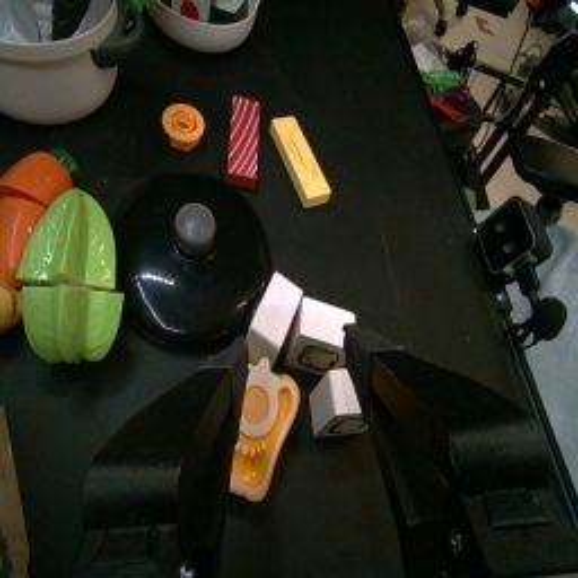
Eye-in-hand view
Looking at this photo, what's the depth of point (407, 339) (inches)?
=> 12.0 inches
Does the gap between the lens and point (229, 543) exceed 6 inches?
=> yes
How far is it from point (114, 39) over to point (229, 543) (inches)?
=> 10.9 inches
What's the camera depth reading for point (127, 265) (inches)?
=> 9.2 inches
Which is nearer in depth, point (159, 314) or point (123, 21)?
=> point (159, 314)
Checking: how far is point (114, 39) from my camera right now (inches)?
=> 10.3 inches
